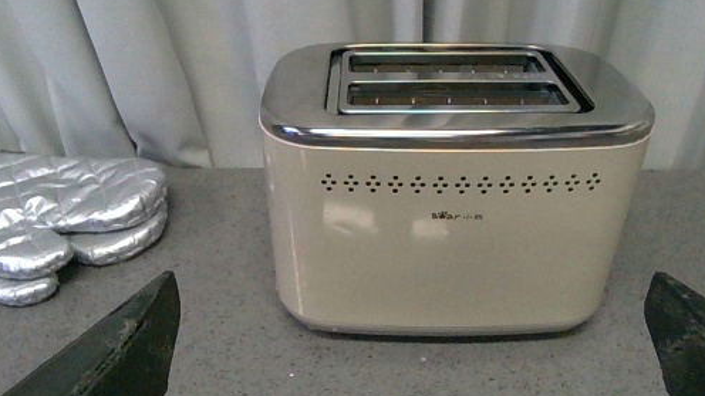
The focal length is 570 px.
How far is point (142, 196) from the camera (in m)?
0.501
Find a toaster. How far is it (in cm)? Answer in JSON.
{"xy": [451, 182], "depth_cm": 33.4}
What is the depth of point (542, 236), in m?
0.359
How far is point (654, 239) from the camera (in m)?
0.518
